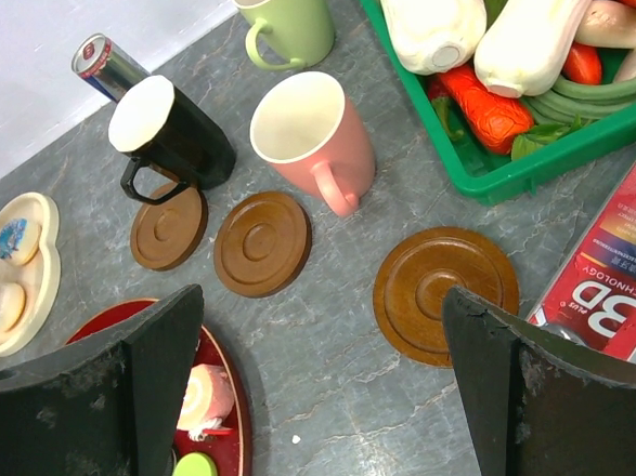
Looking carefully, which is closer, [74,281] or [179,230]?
[179,230]

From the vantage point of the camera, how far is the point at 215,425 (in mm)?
352

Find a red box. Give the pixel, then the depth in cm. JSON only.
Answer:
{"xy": [621, 256], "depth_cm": 25.1}

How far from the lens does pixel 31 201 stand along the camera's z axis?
0.64 meters

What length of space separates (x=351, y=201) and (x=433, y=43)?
0.14 meters

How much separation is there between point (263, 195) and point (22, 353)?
1.298 ft

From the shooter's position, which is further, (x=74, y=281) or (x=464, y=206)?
(x=74, y=281)

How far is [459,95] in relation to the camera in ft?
1.11

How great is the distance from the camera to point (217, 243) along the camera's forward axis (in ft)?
1.46

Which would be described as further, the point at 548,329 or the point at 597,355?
the point at 548,329

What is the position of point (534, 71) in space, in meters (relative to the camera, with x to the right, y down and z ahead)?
(0.147, -0.113, 0.285)

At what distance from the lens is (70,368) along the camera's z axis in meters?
0.08

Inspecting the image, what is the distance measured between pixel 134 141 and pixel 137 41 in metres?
0.33

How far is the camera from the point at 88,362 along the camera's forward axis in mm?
83

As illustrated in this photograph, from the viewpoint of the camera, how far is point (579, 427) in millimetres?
70

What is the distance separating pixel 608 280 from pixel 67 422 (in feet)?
0.93

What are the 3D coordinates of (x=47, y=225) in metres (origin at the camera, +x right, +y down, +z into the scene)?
(-0.381, -0.017, 0.601)

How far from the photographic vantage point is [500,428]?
101 millimetres

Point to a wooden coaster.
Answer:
[441, 291]
